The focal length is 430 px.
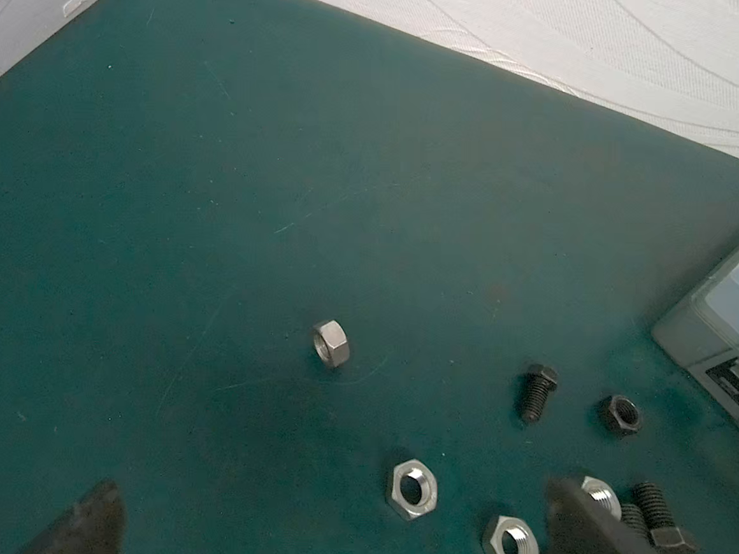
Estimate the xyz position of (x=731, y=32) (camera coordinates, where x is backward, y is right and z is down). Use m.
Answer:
(-0.432, 0.341, -0.218)

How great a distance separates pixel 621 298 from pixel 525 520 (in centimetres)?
18.6

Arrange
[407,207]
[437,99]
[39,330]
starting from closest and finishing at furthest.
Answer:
[39,330], [407,207], [437,99]

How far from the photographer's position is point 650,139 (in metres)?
0.486

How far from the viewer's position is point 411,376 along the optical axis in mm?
267

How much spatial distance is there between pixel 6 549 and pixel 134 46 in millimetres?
369

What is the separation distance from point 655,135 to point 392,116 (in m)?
0.305

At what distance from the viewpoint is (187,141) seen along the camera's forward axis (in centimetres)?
32.3

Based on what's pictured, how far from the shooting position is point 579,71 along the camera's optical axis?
1.603ft

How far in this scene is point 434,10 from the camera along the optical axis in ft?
1.570

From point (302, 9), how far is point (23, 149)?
0.319m

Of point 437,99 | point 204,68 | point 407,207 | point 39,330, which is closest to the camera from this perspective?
point 39,330

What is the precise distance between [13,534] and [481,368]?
256 mm

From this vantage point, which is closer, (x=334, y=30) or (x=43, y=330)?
(x=43, y=330)

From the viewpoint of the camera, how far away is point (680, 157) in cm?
47.8

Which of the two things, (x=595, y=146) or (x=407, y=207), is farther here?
(x=595, y=146)

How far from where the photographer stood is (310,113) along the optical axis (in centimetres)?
37.6

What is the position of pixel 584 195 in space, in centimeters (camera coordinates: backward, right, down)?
(-40.5, 19.3, -6.9)

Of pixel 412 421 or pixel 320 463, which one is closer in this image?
pixel 320 463

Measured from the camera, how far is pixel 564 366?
0.300 meters

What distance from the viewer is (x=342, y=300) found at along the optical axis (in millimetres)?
283

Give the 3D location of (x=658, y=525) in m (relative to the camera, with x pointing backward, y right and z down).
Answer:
(-0.244, 0.152, 0.124)

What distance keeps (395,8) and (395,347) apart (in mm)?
391
